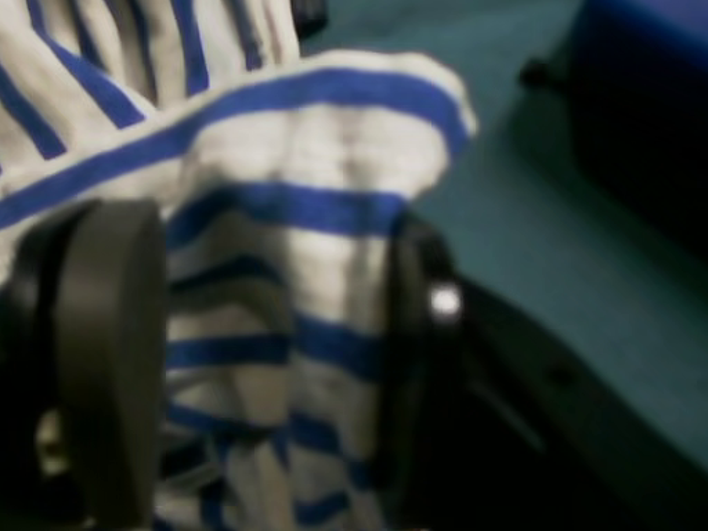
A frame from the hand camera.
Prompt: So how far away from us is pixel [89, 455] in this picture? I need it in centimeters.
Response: Approximately 8.6 cm.

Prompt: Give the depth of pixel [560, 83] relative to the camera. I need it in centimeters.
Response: That's 19.0 cm.

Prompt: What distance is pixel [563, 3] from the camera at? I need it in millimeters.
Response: The depth is 191 mm.

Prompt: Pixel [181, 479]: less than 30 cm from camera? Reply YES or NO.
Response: YES

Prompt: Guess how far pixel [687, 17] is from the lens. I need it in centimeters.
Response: Estimated at 15.2 cm.

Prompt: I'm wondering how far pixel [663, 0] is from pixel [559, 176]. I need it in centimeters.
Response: That's roughly 4.8 cm.

